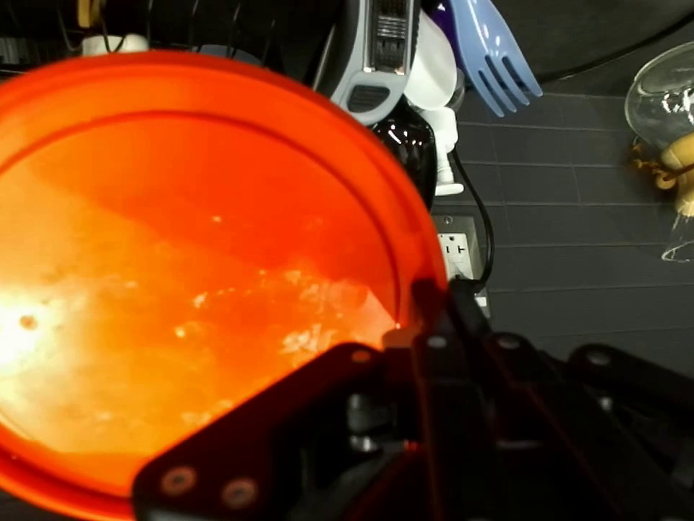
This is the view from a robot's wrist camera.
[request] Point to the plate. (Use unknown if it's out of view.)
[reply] (172, 260)
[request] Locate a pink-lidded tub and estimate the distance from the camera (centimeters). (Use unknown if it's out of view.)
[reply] unknown
